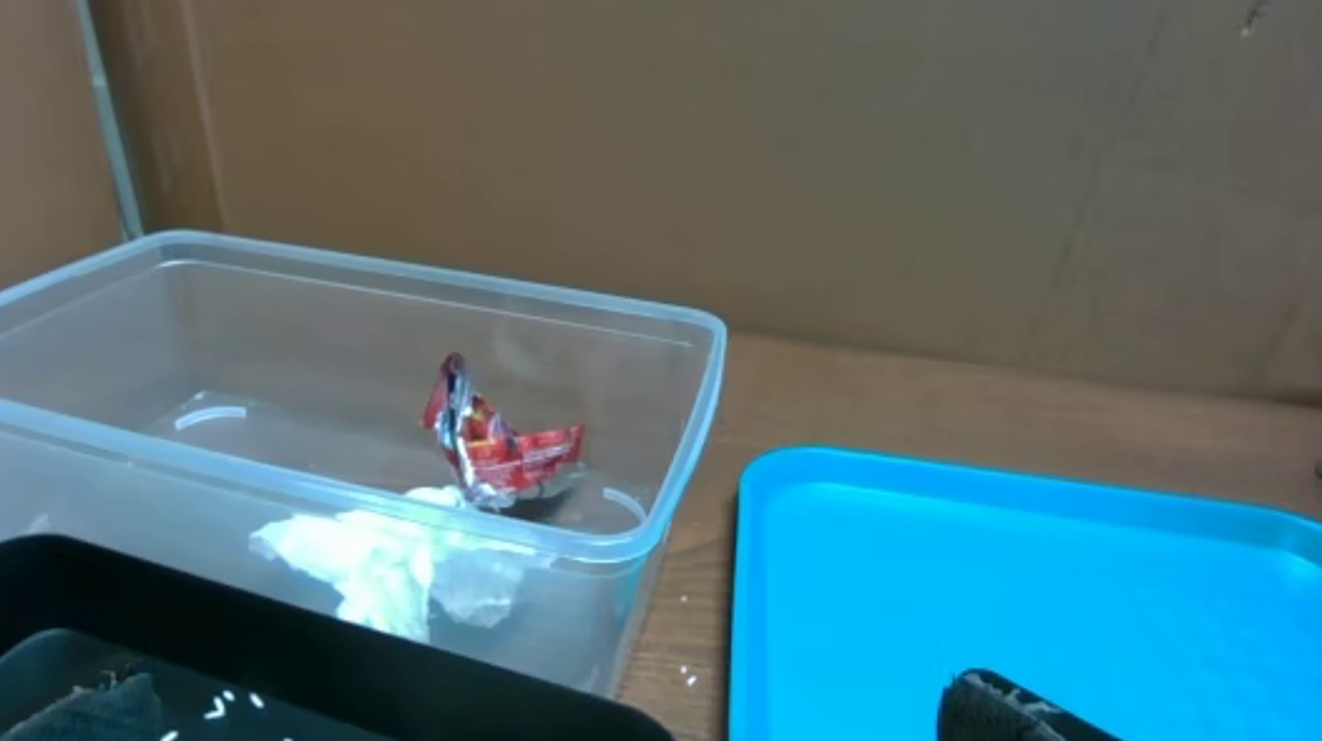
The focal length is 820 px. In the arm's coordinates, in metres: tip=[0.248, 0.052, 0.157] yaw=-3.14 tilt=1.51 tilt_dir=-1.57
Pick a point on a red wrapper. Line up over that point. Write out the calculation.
Red wrapper: pixel (513, 465)
Spot straight below the gripper: below the picture
Error right in the picture ≈ -0.011 m
Error up in the picture ≈ 0.223 m
Picture right, in the arm's axes = (cos(yaw), sin(yaw)) = (cos(-3.14), sin(-3.14)) = (-1.000, -0.002)
Picture up, in the arm's axes = (-sin(yaw), cos(yaw)) = (0.002, -1.000)
Move = error right · picture right + error up · picture up = -0.011 · (-1.000, -0.002) + 0.223 · (0.002, -1.000) = (0.011, -0.223) m
New position = tip + move = (0.248, 0.052) + (0.011, -0.223) = (0.259, -0.171) m
Distance to move = √(0.011² + (-0.223)²) = 0.223 m
Already lined up (within 0.02 m)? 0.223 ≥ 0.02, so no
